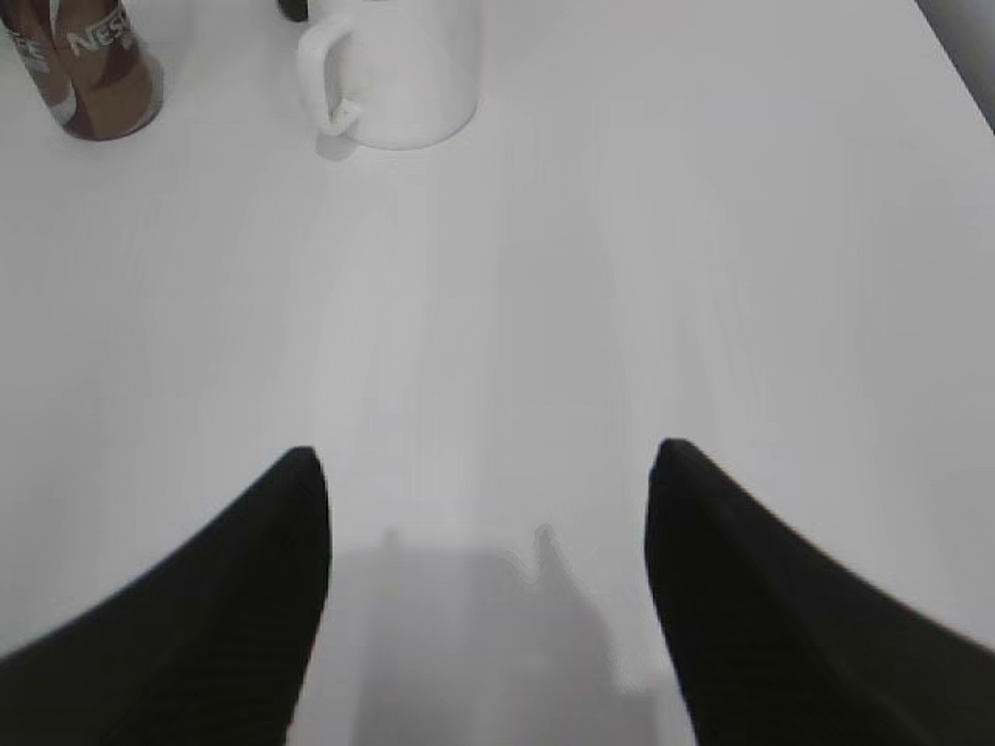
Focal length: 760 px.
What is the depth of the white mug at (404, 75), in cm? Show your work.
True size ≈ 9.2 cm
Endpoints: (299, 75), (479, 75)
Size in the image = 479 - 299 = 180 px
Depth = focal length · true size / size in the image = 760 · 9.2 / 180 = 38.8 cm
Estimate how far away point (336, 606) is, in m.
0.266
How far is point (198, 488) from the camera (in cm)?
29.0
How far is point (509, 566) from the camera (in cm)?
27.6
